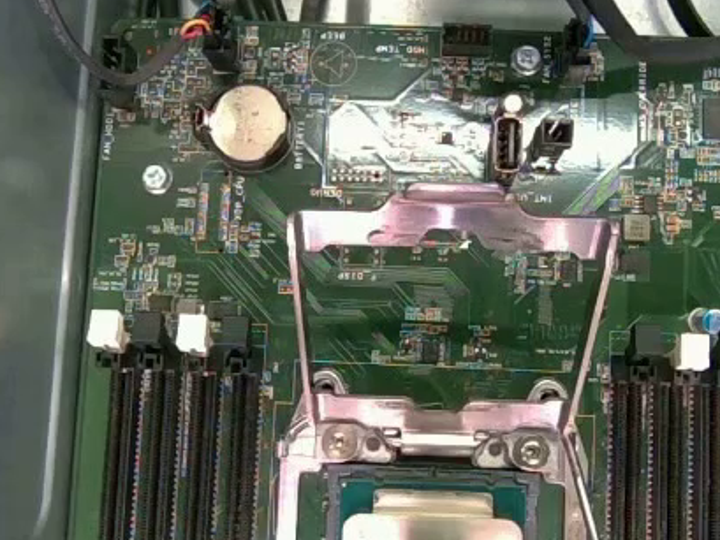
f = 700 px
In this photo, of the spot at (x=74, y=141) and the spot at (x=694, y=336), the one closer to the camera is the spot at (x=694, y=336).
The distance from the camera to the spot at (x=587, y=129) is 7.1 in.
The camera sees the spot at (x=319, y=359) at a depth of 6.9 in.
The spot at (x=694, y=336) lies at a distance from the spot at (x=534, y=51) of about 3.3 in.
